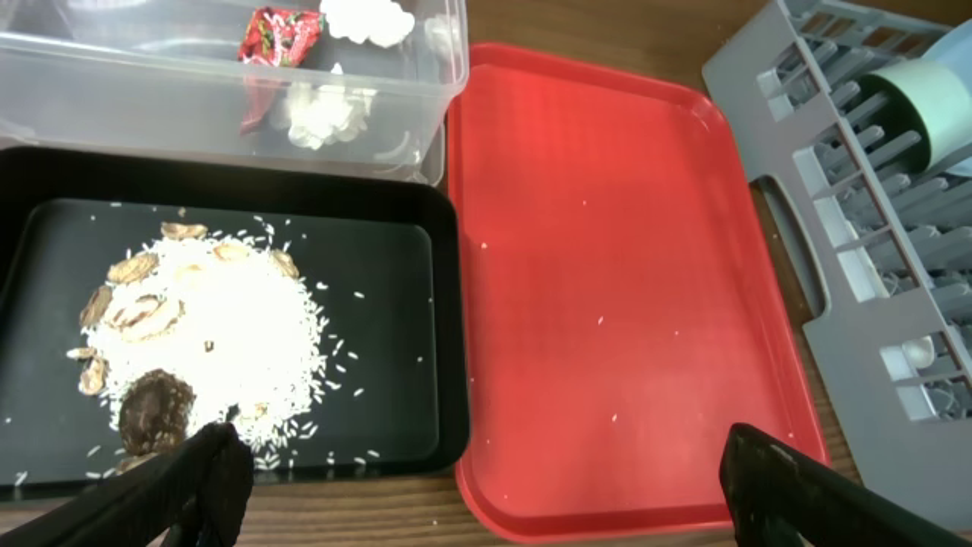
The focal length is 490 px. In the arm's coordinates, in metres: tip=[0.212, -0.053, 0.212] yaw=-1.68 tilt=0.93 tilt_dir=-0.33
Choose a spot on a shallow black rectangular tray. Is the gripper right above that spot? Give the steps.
Shallow black rectangular tray: pixel (375, 249)
Going straight down, the gripper lands at: (376, 486)
Offset right in the image ≈ -0.017 m
Offset up in the image ≈ 0.154 m
Image right, in the arm's axes = (cos(yaw), sin(yaw)) = (cos(-1.68), sin(-1.68)) = (-0.109, -0.994)
Image up, in the arm's axes = (-sin(yaw), cos(yaw)) = (0.994, -0.109)
Move = offset right · image right + offset up · image up = -0.017 · (-0.109, -0.994) + 0.154 · (0.994, -0.109) = (0.155, 0.000) m
Goal = tip + move = (0.212, -0.053) + (0.155, 0.000) = (0.367, -0.053) m
Distance to move = √(0.155² + 0.000²) = 0.155 m
Lined up (within 0.02 m)? 0.155 ≥ 0.02, so no
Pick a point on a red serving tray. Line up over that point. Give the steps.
Red serving tray: pixel (632, 354)
Going straight down, the gripper lands at: (376, 486)
Offset right in the image ≈ 0.184 m
Offset up in the image ≈ 0.097 m
Image right, in the arm's axes = (cos(yaw), sin(yaw)) = (cos(-1.68), sin(-1.68)) = (-0.109, -0.994)
Image up, in the arm's axes = (-sin(yaw), cos(yaw)) = (0.994, -0.109)
Move = offset right · image right + offset up · image up = 0.184 · (-0.109, -0.994) + 0.097 · (0.994, -0.109) = (0.076, -0.193) m
Goal = tip + move = (0.212, -0.053) + (0.076, -0.193) = (0.288, -0.246) m
Distance to move = √(0.076² + (-0.193)²) = 0.207 m
Lined up already (within 0.02 m)? 0.207 ≥ 0.02, so no
